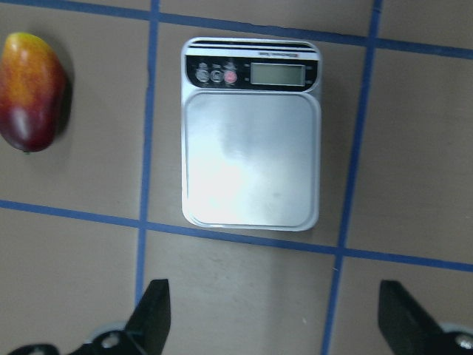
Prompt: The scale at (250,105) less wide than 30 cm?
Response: yes

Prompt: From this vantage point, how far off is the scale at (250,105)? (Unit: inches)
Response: 14.5 in

